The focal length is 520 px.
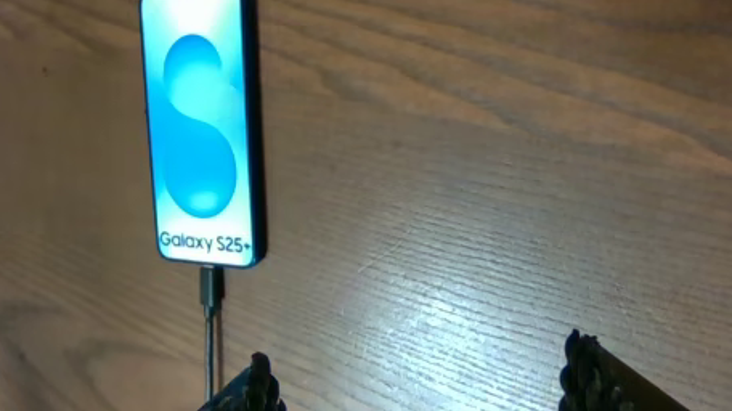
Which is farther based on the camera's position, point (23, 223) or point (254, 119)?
point (23, 223)

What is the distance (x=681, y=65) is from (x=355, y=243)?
169mm

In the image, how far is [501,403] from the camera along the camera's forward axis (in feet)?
0.821

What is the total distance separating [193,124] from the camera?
29.8 cm

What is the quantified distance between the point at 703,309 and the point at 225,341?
256 mm

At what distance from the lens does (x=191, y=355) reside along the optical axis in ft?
1.096

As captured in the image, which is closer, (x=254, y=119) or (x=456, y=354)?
(x=456, y=354)

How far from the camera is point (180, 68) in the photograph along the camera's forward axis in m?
0.296

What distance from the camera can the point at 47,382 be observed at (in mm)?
399

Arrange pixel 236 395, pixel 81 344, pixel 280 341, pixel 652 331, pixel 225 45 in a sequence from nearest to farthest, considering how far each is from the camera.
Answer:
pixel 236 395, pixel 652 331, pixel 225 45, pixel 280 341, pixel 81 344

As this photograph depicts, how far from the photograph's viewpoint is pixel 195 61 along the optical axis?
0.291 m

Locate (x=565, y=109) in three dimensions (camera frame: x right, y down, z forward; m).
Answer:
(0.087, -0.042, 0.221)

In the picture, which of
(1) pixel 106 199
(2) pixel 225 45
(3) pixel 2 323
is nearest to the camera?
(2) pixel 225 45

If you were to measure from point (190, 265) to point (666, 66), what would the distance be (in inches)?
10.85

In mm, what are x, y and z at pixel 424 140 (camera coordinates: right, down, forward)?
(29, -31, 250)

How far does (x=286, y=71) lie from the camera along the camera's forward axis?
278 millimetres

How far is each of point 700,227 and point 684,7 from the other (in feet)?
0.291

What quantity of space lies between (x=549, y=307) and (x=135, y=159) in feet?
0.846

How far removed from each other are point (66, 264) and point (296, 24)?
0.238 m

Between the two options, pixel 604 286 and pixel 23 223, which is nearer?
pixel 604 286

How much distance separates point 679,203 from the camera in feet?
0.676

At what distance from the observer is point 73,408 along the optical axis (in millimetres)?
391

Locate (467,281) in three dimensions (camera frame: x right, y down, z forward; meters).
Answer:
(0.050, 0.037, 0.250)
